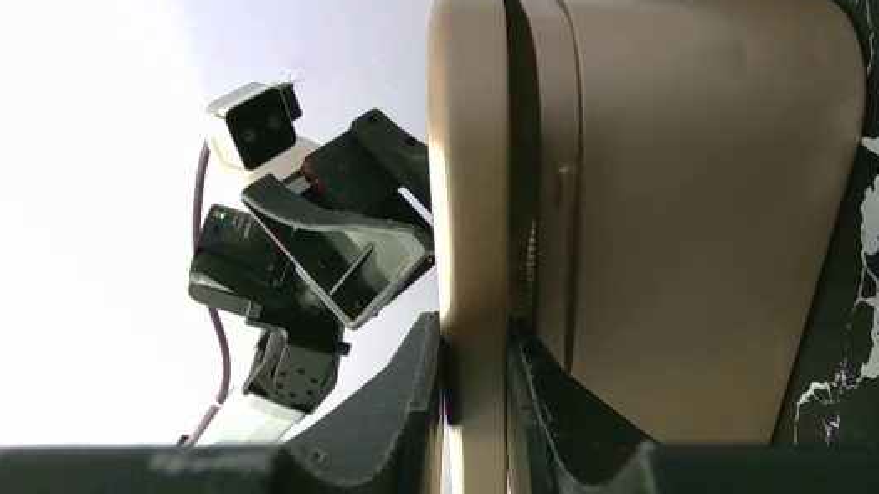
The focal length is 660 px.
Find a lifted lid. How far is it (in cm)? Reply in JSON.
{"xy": [466, 126], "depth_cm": 10.4}
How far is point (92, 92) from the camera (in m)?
0.82
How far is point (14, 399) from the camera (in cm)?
98.6
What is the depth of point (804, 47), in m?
0.12
